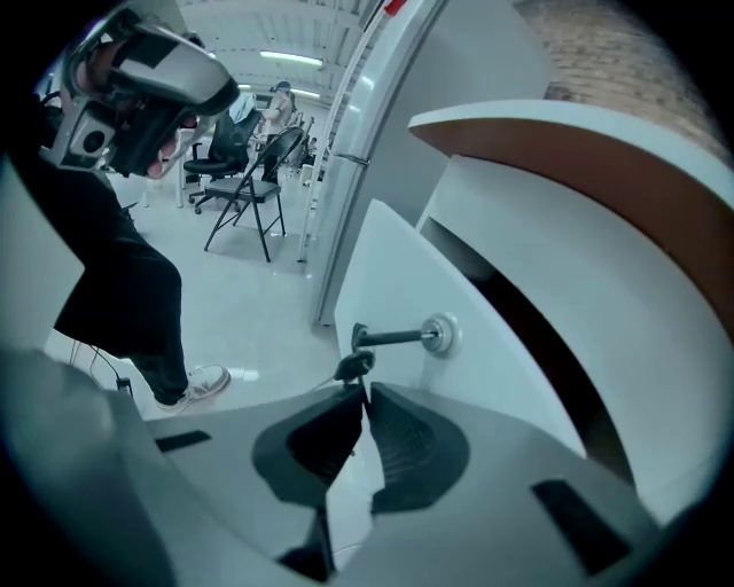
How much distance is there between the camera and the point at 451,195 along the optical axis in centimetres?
15.5

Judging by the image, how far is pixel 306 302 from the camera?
0.819 m

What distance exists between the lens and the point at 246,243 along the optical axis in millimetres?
1058

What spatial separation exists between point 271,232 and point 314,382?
48.01 inches

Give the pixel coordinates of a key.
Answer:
[396, 336]

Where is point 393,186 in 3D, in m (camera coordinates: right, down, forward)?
(0.073, -0.301, 0.434)

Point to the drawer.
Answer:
(390, 265)

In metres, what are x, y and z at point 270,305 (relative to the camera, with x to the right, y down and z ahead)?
(-0.480, 0.057, 0.786)

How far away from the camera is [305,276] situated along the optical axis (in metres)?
1.014

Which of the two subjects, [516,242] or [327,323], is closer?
[516,242]

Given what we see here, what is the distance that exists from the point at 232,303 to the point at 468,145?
97.3 centimetres

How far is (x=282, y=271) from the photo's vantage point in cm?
98.5

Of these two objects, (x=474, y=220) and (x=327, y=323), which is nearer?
(x=474, y=220)

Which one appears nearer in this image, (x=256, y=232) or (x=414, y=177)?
(x=414, y=177)

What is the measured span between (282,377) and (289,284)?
0.522 m

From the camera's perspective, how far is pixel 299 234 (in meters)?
1.364

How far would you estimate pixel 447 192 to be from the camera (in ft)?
0.522

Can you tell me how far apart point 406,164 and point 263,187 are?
929 millimetres

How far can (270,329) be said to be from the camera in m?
0.699
